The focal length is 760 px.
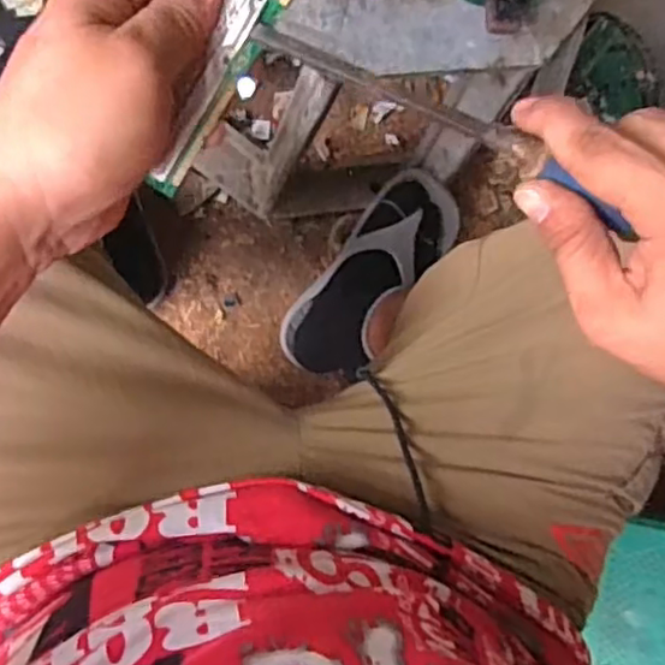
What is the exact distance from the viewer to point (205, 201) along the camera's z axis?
2.858 feet

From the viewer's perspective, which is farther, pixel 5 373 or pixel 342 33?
pixel 342 33

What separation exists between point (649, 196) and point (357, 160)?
2.214 feet

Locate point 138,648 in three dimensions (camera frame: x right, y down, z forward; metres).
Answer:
(-0.075, 0.122, 0.298)

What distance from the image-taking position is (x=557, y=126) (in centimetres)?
26.9

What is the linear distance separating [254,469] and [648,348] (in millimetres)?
220

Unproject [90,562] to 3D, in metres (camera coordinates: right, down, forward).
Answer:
(-0.118, 0.111, 0.373)

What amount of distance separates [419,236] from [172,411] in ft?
1.626

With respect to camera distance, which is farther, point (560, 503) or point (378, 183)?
point (378, 183)

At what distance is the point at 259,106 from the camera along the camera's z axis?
2.883 feet

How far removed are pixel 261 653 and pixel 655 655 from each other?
0.725 metres

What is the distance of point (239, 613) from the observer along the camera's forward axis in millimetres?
309

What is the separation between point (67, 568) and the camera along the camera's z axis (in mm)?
372

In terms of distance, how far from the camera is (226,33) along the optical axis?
0.882 ft

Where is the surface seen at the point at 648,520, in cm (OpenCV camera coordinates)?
(35.7, 21.0, 87.3)

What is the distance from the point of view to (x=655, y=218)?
248mm

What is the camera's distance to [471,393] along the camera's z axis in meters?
0.447

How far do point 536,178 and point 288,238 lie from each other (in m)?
0.620

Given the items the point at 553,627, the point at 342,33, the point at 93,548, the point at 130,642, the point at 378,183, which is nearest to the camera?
the point at 130,642

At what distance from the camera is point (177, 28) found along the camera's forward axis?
0.250m

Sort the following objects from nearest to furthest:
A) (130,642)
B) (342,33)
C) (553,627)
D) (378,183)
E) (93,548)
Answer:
(130,642), (93,548), (553,627), (342,33), (378,183)

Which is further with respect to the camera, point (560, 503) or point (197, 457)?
point (560, 503)

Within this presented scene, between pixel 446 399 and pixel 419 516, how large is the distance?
0.072m
